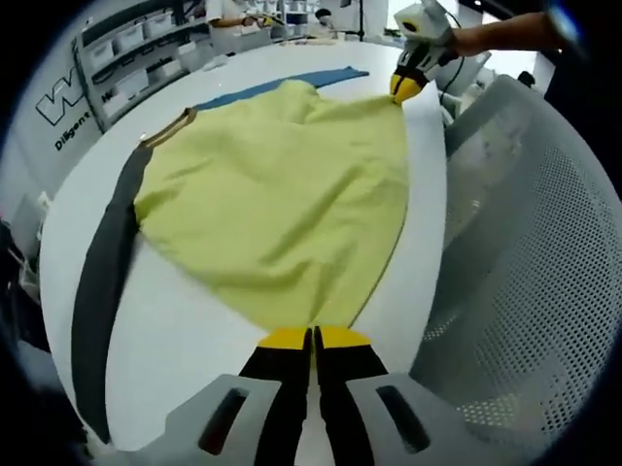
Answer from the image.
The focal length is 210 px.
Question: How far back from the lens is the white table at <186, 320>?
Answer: 122mm

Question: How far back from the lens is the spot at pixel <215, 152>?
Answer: 214mm

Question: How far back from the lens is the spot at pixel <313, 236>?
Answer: 154mm

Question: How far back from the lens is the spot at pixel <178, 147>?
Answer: 236mm

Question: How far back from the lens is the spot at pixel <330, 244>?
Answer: 149mm

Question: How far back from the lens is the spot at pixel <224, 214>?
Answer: 167mm

